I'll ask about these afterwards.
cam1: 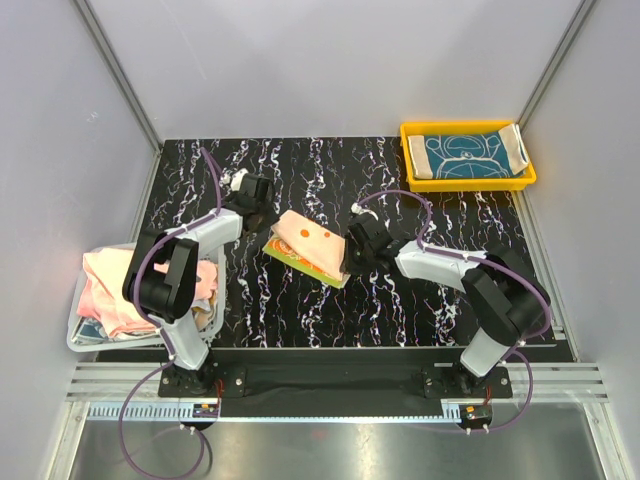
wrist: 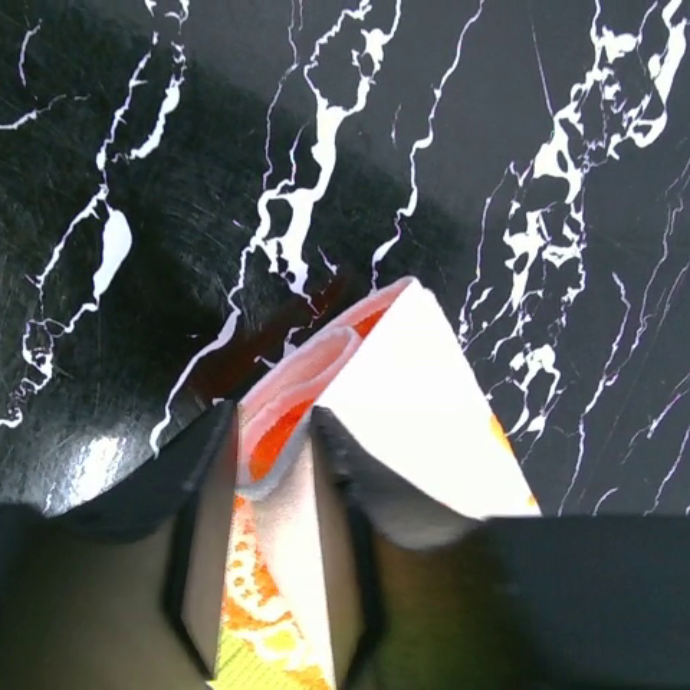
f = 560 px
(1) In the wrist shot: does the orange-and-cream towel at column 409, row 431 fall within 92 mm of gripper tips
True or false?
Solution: True.
